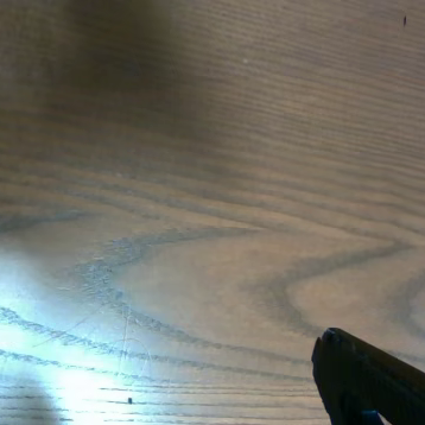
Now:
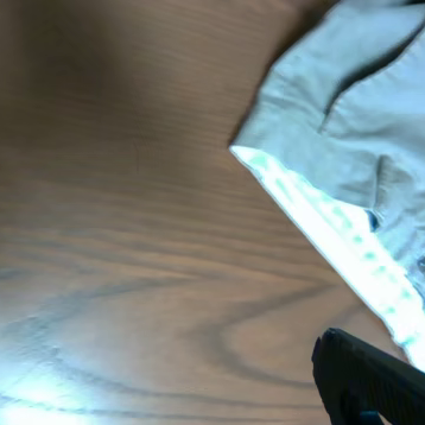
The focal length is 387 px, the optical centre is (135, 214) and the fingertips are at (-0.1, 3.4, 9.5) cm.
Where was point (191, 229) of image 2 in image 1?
[259, 179]
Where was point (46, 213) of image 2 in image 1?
[111, 156]
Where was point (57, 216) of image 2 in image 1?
[121, 160]
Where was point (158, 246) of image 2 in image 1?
[224, 195]
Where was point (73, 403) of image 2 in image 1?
[135, 347]
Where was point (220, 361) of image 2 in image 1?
[284, 317]
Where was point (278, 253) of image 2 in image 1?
[351, 208]
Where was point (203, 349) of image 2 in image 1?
[267, 304]
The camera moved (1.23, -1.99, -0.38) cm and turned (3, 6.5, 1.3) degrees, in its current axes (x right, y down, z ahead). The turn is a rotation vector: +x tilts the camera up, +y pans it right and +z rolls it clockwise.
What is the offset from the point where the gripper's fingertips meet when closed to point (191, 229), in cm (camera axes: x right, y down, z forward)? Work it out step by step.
In image 1: (259, 179)
Lens distortion: small
With the camera's turn undone = (259, 179) rotated by (-3, -6.5, -1.3) degrees = (211, 198)
Disparity in y = 198 - 229 = -31 px
Pixels from centre = 198 - 214 = -16 px
Depth = (focal length * move down - pixels from centre * move ahead) / disparity = (387 * (-1.99) - (-16) * (-0.38)) / (-31) = (-770.13 - 6.08) / (-31) = -776.21 / (-31) = 25.0 cm
Right of the camera = (x - centre x) * depth / focal length = (191 - 135) * 25.0 / 387 = 3.6 cm
Down from the camera = (y - centre y) * depth / focal length = (229 - 214) * 25.0 / 387 = 1.0 cm
From the fingertips = (right, down, depth) - fingertips = (3.6, 1.0, 25.0) - (-0.1, 3.4, 9.5) = (3.7, -2.4, 15.5) cm
Would closing now pinch that exact spot? no
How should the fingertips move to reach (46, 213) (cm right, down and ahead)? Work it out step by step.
In image 1: (111, 156)
Lens distortion: small
With the camera's turn undone = (111, 156) rotated by (-3, -6.5, -1.3) degrees = (66, 177)
Disparity in y = 177 - 213 = -36 px
Pixels from centre = 177 - 214 = -37 px
Depth = (focal length * move down - pixels from centre * move ahead) / disparity = (387 * (-1.99) - (-37) * (-0.38)) / (-36) = (-770.13 - 14.06) / (-36) = -784.19 / (-36) = 21.8 cm
Right of the camera = (x - centre x) * depth / focal length = (46 - 135) * 21.8 / 387 = -5.0 cm
Down from the camera = (y - centre y) * depth / focal length = (213 - 214) * 21.8 / 387 = -0.1 cm
From the fingertips = (right, down, depth) - fingertips = (-5.0, -0.1, 21.8) - (-0.1, 3.4, 9.5) = (-4.9, -3.5, 12.3) cm
Would closing now pinch that exact spot? no
